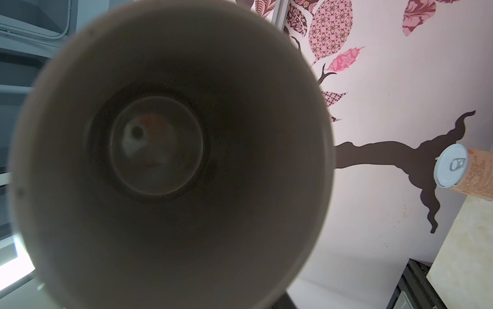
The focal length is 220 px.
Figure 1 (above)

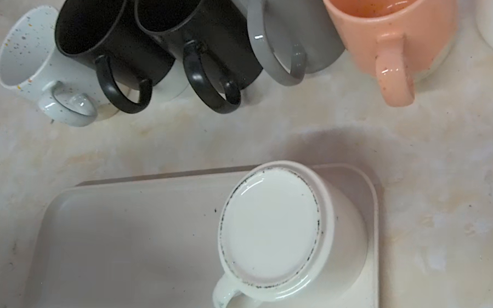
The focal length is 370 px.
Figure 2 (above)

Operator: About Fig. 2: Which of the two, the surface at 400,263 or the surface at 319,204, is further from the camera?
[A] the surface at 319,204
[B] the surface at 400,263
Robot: B
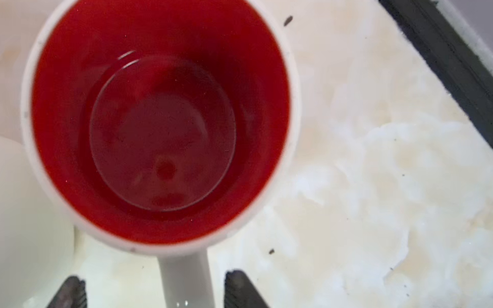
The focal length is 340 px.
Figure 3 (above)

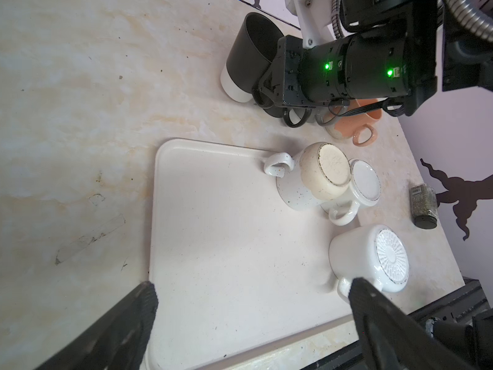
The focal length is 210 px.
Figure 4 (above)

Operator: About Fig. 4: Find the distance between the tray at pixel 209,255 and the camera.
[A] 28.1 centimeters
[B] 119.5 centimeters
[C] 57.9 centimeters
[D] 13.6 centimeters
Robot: A
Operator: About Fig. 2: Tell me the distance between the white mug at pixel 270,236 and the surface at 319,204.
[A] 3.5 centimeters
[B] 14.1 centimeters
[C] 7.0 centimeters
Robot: A
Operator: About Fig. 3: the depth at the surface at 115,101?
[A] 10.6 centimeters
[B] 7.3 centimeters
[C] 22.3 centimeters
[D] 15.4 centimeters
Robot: D
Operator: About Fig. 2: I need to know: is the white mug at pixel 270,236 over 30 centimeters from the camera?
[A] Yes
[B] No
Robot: B
